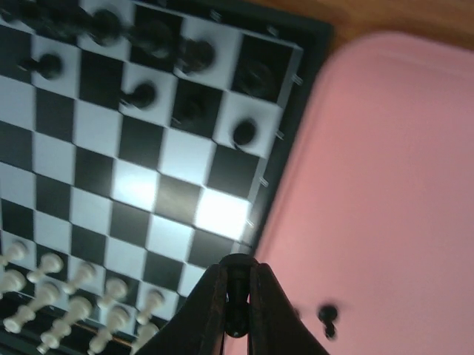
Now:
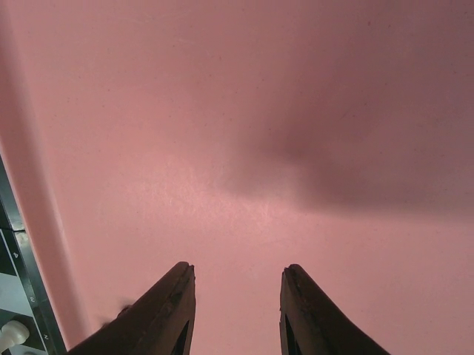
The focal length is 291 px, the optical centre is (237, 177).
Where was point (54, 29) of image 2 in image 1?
[351, 134]
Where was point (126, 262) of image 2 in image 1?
[311, 278]
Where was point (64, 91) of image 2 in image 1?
[335, 167]
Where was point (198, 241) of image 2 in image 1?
[377, 272]
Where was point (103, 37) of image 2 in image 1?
[381, 147]
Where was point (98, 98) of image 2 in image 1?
[357, 177]
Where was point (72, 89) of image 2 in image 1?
[341, 167]
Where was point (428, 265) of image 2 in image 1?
out of view
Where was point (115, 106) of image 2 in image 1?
[367, 184]
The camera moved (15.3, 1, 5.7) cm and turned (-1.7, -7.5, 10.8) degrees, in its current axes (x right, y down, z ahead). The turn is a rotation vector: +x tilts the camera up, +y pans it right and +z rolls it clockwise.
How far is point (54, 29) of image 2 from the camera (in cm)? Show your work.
Match in image 1: (351, 134)
Lens distortion: small
With the camera's turn undone = (351, 134) rotated by (1.7, 7.5, -10.8) degrees = (386, 96)
Shift in x = 386 - 54 = 332 px
Pixels from centre = 386 - 237 = 149 px
Depth = (focal length * move right - pixels from centre * move ahead) / shift = (291 * 15.3 - 149 * 5.7) / 332 = (4452.3 - 849.3) / 332 = 3603 / 332 = 10.9 cm
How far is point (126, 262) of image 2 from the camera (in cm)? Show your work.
Match in image 1: (311, 278)
Lens distortion: small
With the camera's turn undone = (311, 278) rotated by (1.7, 7.5, -10.8) degrees = (370, 253)
Shift in x = 370 - 126 = 244 px
Pixels from centre = 370 - 237 = 133 px
Depth = (focal length * move right - pixels from centre * move ahead) / shift = (291 * 15.3 - 133 * 5.7) / 244 = (4452.3 - 758.1) / 244 = 3694.2 / 244 = 15.1 cm
